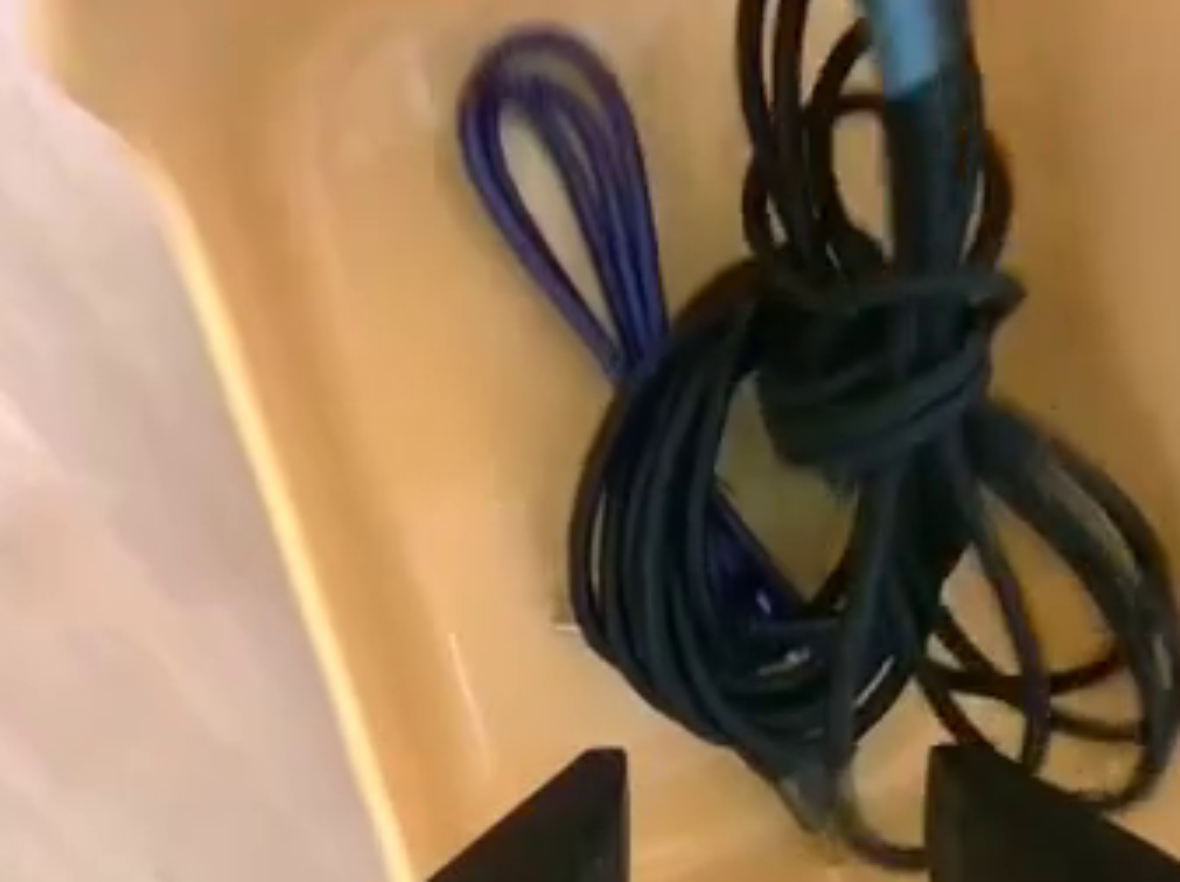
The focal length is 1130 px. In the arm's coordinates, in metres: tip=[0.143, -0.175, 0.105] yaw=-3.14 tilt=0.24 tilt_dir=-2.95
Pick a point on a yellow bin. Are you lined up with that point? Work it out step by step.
Yellow bin: pixel (264, 68)
Going straight down, the gripper lands at: (584, 531)
Offset right in the picture ~ -0.049 m
Offset up in the picture ~ 0.076 m
Picture right, in the arm's axes = (cos(yaw), sin(yaw)) = (cos(-3.14), sin(-3.14)) = (-1.000, -0.002)
Picture up, in the arm's axes = (-sin(yaw), cos(yaw)) = (0.002, -1.000)
Move = offset right * picture right + offset up * picture up = -0.049 * (-1.000, -0.002) + 0.076 * (0.002, -1.000) = (0.049, -0.076) m
Goal = tip + move = (0.143, -0.175) + (0.049, -0.076) = (0.192, -0.251) m
Length of the move = sqrt(0.049**2 + (-0.076)**2) = 0.090 m
Lined up (within 0.02 m)? 0.090 >= 0.02, so no
